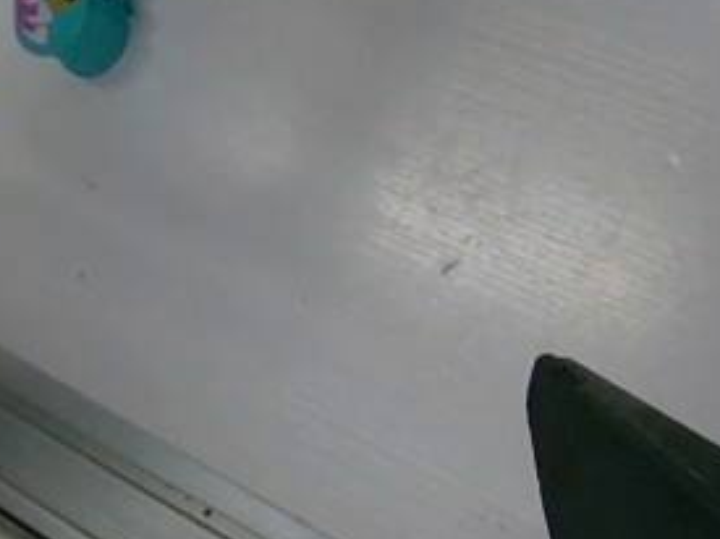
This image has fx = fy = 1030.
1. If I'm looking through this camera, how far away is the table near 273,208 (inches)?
The camera is 15.9 inches from the table near 273,208.
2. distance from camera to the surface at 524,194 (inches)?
Around 14.5 inches.
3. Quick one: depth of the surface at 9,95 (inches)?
Depth: 18.1 inches.
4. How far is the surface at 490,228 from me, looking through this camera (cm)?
The depth is 37.2 centimetres.
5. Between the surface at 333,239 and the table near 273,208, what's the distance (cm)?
Approximately 2.9 centimetres.
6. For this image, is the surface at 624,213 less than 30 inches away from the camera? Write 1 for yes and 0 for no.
1
